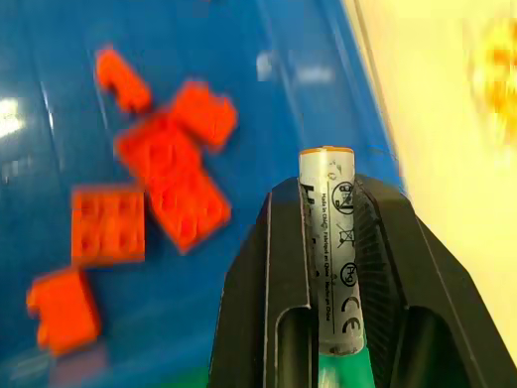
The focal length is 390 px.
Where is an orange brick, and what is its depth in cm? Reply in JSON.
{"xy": [59, 297], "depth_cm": 16.1}
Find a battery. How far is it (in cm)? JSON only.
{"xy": [327, 168], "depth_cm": 9.1}
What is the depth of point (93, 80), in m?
0.20
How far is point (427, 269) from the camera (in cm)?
6.3
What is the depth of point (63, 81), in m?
0.20
